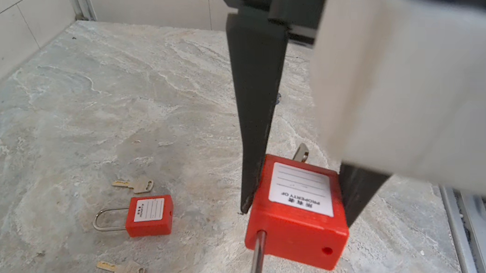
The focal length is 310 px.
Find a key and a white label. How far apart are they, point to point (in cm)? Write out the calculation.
Key: at (142, 185), depth ≈ 39.3 cm
White label: at (300, 188), depth ≈ 12.9 cm
Gap in the image plane ≈ 15.3 cm
Depth gap = 39.3 − 12.9 = 26.4 cm
Total distance = √(gap in the image plane² + depth gap²) = √(15.3² + 26.4²) = 30.5 cm
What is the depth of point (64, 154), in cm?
43.5
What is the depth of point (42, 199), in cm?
38.5
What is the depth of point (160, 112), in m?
0.490
